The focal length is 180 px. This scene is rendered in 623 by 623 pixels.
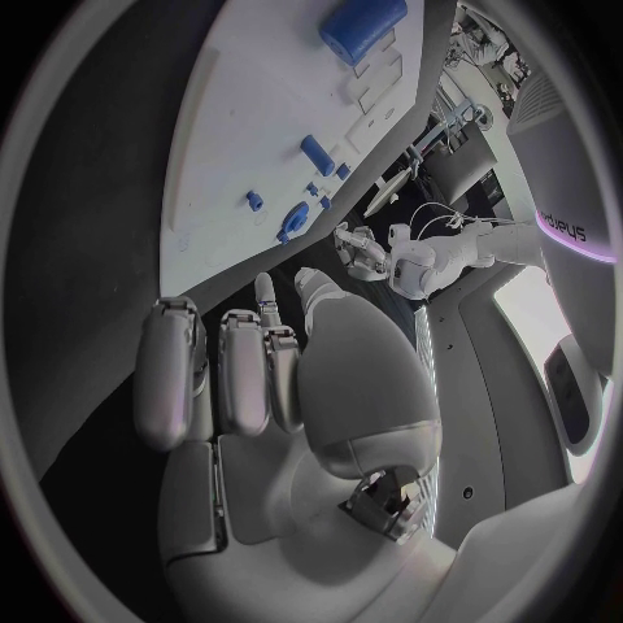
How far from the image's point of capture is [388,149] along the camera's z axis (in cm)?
39.5

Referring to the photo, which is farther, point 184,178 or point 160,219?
point 160,219

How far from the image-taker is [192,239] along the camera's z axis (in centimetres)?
14.8

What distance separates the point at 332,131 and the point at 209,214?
167mm

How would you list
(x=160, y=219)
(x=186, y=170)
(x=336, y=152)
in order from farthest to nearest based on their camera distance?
(x=336, y=152) > (x=160, y=219) > (x=186, y=170)

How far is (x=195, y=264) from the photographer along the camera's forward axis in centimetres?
18.1

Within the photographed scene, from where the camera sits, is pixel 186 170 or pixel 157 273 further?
pixel 157 273

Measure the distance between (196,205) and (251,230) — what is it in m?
0.13

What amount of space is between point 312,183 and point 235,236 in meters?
0.14

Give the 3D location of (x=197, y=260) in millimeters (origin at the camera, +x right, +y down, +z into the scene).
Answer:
(-128, -48, 180)

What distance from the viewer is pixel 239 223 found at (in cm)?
19.7

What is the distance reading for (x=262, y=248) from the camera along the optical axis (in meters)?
0.32

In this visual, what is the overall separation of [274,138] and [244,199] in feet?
0.18

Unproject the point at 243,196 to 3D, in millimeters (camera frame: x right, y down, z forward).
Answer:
(-59, -86, 145)

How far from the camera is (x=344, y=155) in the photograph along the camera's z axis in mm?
244

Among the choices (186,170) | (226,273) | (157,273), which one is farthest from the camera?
(226,273)

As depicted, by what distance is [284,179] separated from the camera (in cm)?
18.1

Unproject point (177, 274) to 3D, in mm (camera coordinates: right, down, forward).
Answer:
(-146, -33, 164)

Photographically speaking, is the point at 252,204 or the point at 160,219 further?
the point at 252,204

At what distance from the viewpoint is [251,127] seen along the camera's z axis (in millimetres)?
90

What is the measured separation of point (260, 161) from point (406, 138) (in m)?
0.57

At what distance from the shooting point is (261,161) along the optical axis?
12.6 centimetres

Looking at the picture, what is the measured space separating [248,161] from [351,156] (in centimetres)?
23.6
